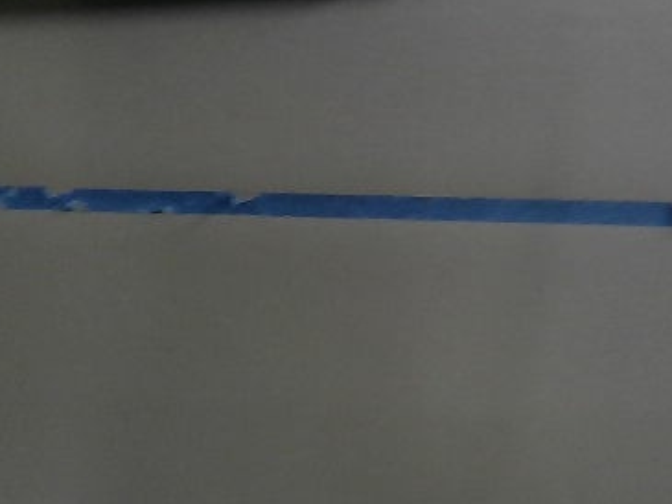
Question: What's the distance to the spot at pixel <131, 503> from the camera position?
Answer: The distance from the camera to the spot at pixel <131, 503> is 0.340 m.

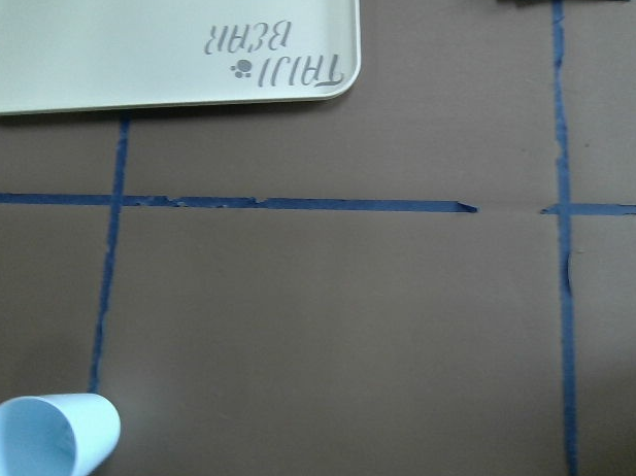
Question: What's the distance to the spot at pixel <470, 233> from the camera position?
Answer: The distance from the camera to the spot at pixel <470, 233> is 0.410 m.

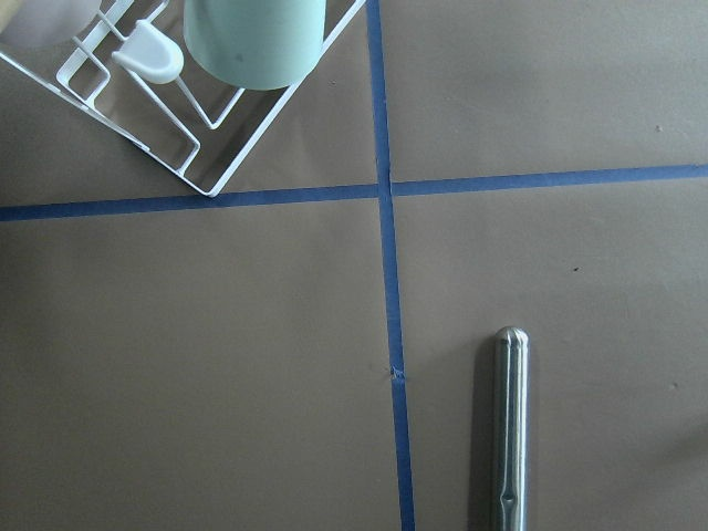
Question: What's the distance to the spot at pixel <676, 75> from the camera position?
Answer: The distance from the camera to the spot at pixel <676, 75> is 0.377 m.

